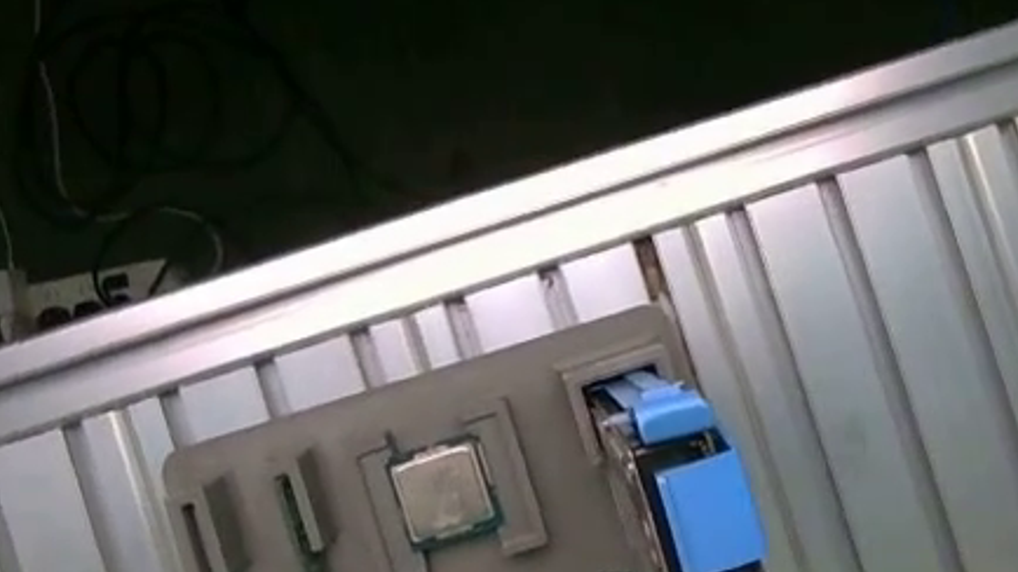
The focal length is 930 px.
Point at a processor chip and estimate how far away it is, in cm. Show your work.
Pixel: (444, 488)
Edge pixels: (431, 449), (457, 537)
Apparent size = sqrt((457 - 431)**2 + (537 - 449)**2) = 92 px
True size ~ 3.5 cm
Distance = focal length * true size / apparent size = 930 * 3.5 / 92 = 35.4 cm
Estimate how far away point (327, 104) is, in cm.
119.2
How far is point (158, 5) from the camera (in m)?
1.191
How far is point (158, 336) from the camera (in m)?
0.369
